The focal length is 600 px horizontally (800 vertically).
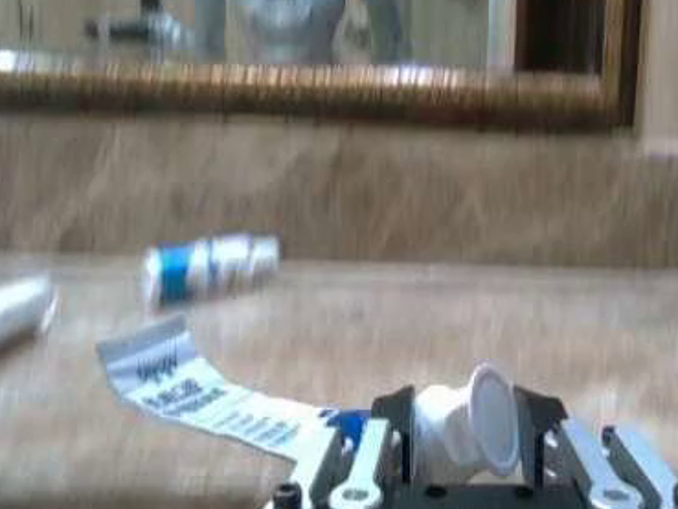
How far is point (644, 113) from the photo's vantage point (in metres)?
0.675

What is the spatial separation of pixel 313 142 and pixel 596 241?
0.355m

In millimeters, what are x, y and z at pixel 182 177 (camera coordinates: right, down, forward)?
(-180, -69, 742)

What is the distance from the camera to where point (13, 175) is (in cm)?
76.5

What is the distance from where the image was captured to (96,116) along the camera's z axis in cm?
74.4

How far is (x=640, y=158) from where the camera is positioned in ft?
2.211

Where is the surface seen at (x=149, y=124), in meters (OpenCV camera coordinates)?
(-0.216, -0.115, 0.737)

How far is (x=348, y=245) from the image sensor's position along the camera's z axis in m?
0.731

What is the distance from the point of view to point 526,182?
697 mm

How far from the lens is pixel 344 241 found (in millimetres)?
732

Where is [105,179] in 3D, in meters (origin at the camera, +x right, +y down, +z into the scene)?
(-0.269, -0.068, 0.753)

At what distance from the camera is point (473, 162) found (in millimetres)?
701

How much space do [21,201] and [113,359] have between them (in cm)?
35.0

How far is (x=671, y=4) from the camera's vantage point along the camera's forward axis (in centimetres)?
65.8
